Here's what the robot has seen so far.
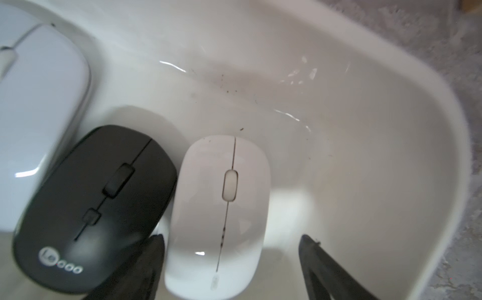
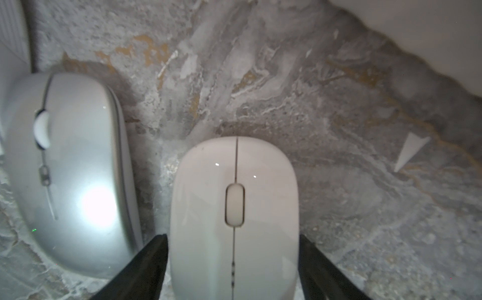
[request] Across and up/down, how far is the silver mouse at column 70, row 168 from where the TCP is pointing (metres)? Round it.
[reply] left by 0.07 m / up by 0.05 m
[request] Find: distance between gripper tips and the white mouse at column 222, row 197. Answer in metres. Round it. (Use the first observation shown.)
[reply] 0.03 m
